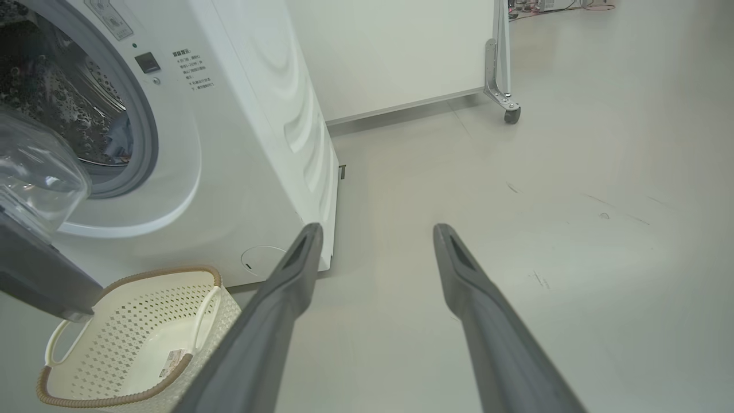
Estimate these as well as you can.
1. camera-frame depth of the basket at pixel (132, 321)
Its depth is about 23.6 inches.
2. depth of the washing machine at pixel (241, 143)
Its depth is about 15.9 inches.
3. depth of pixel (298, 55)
Its depth is about 28.5 inches.
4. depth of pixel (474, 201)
Its depth is about 26.9 inches.
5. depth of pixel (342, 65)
Its depth is about 38.2 inches.
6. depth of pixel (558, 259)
Its depth is about 20.2 inches.
